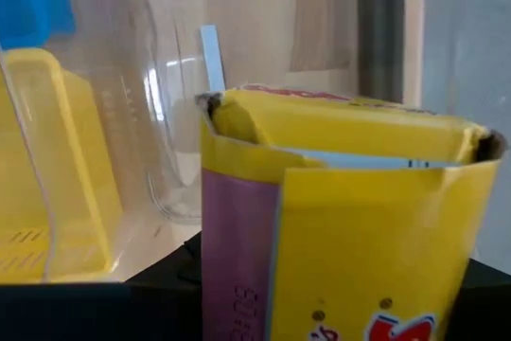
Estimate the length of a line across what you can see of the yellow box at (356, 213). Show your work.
True size ≈ 5.2 cm
Opposite edges: (202, 213), (483, 213)
Size in pixels = 483 - 202 = 281 px
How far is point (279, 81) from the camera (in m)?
0.197
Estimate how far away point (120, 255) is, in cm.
21.7
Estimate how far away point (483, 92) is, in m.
0.215
